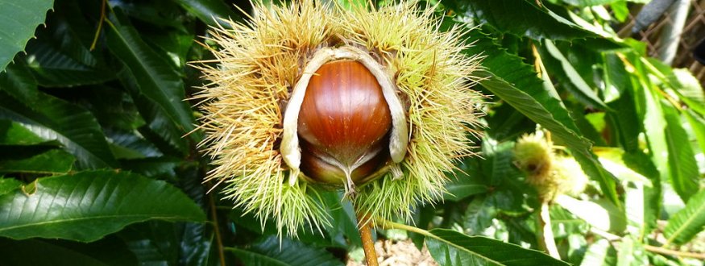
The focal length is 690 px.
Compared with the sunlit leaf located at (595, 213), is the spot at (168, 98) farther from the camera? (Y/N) N
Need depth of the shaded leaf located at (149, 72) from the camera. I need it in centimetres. I'd estimate 37.5 centimetres.
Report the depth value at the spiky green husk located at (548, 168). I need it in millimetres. Depth: 517 millimetres.
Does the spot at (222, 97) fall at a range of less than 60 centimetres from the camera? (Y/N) Y
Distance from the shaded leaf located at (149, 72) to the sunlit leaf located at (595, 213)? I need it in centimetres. It comes to 35.1 centimetres.
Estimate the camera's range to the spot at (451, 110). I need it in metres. It's 0.288 metres away.
